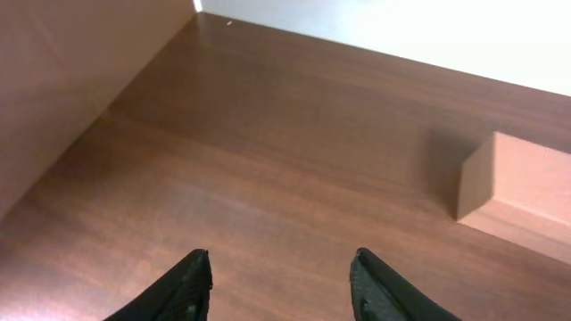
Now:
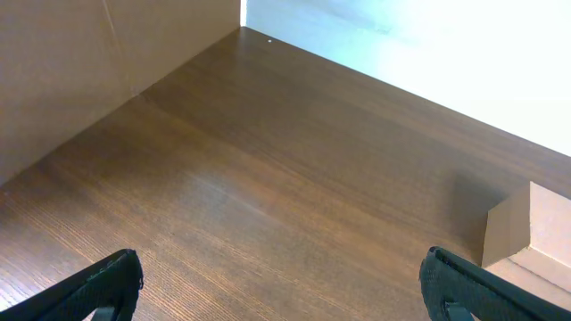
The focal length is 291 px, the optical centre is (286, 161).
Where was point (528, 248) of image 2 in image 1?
[492, 200]
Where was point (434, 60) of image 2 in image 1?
[396, 15]
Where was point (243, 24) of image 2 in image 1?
[199, 9]
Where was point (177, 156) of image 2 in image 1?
[154, 165]
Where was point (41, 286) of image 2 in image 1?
[53, 311]
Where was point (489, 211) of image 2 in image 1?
[463, 163]
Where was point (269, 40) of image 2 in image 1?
[229, 22]
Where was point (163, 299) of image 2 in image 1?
hidden
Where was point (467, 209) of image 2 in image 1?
[442, 165]
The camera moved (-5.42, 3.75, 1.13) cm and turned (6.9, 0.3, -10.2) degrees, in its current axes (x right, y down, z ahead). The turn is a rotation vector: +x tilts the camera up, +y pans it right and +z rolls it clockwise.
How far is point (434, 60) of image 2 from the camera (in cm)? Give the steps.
Match in image 1: (396, 15)
Lens distortion: small
Corrected for the turn = (396, 15) rotated by (-6.9, -0.3, 10.2) degrees = (409, 77)
Disparity in x = 409 - 434 = -25 px
Pixels from centre = 409 - 286 = 123 px
Depth = (focal length · move right - pixels from centre · move ahead) / disparity = (291 · (-5.42) - 123 · 1.13) / (-25) = (-1577.22 - 138.99) / (-25) = -1716.21 / (-25) = 68.6 cm
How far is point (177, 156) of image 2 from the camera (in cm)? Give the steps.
Match in image 1: (154, 165)
Lens distortion: small
Corrected for the turn = (154, 165) rotated by (-6.9, -0.3, 10.2) degrees = (150, 176)
Disparity in x = 150 - 177 = -27 px
Pixels from centre = 150 - 286 = -136 px
Depth = (focal length · move right - pixels from centre · move ahead) / disparity = (291 · (-5.42) - (-136) · 1.13) / (-27) = (-1577.22 - (-153.68)) / (-27) = -1423.54 / (-27) = 52.7 cm
